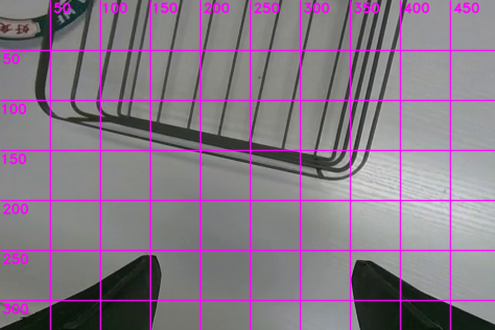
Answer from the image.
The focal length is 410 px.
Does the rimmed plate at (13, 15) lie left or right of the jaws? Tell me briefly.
Left, that's it.

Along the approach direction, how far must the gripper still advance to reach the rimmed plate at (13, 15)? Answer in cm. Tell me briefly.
34.5 cm more.

